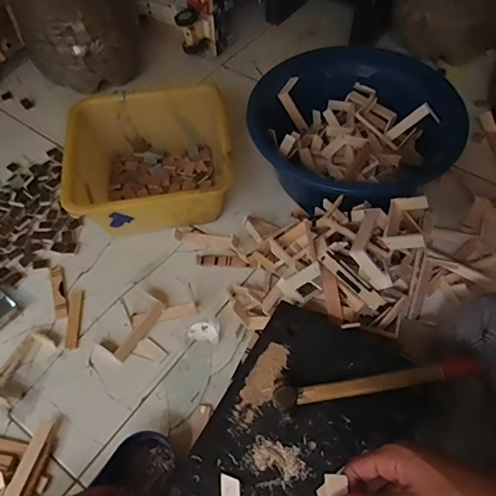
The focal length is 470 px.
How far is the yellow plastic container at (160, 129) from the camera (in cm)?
84.3
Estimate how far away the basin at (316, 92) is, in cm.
84.0
